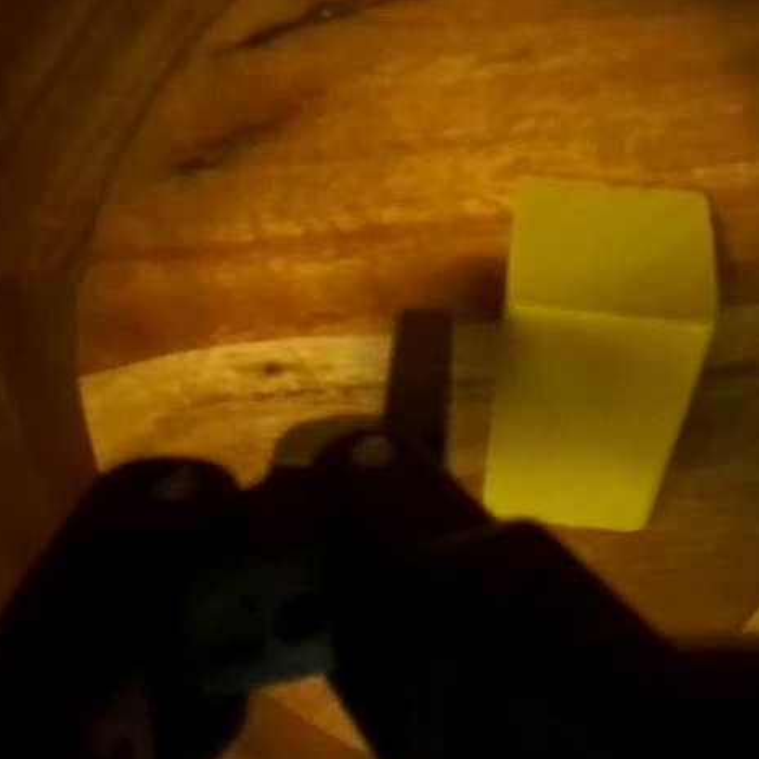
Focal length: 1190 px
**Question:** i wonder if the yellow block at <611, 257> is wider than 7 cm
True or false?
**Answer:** false

